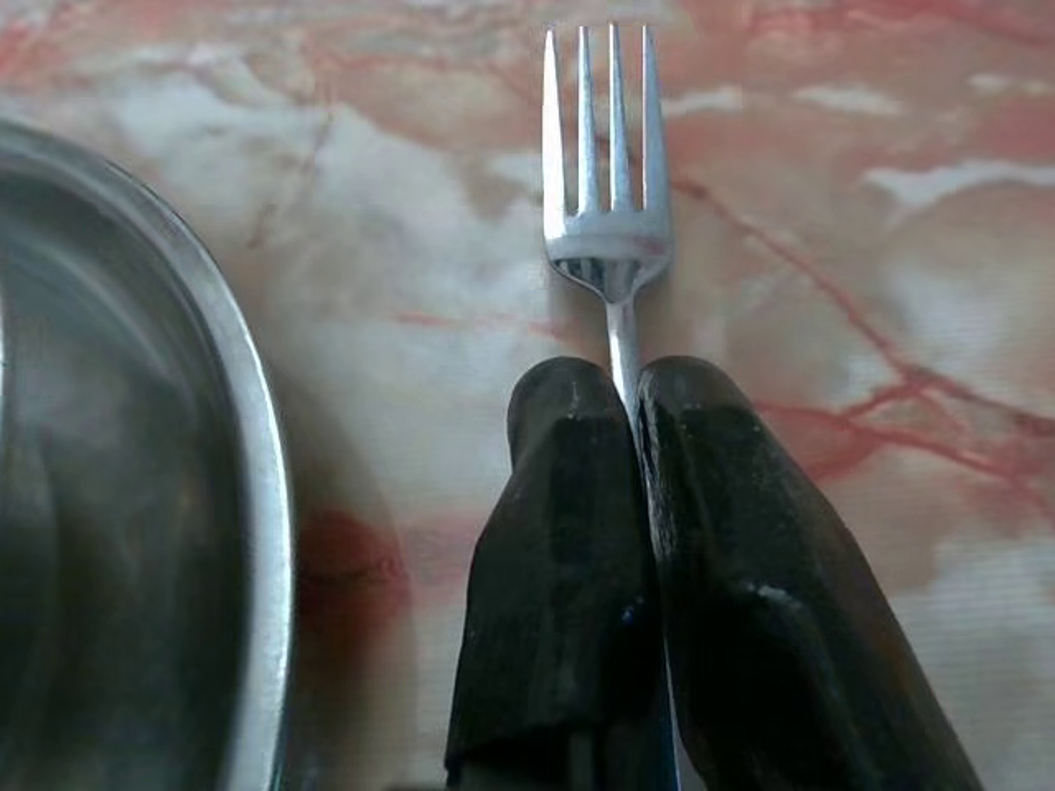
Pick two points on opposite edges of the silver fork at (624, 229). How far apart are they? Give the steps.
True size ~ 2.6 cm
Opposite edges: (544, 236), (671, 226)
Size in the image = sqrt((671 - 544)**2 + (236 - 226)**2) = 127 px
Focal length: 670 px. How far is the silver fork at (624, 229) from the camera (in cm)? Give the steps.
Depth = focal length * true size / size in the image = 670 * 2.6 / 127 = 13.7 cm
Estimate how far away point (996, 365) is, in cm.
11.9
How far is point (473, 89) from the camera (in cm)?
16.4
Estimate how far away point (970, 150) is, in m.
0.146
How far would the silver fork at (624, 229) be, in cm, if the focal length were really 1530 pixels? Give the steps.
Depth = focal length * true size / size in the image = 1530 * 2.6 / 127 = 31.3 cm
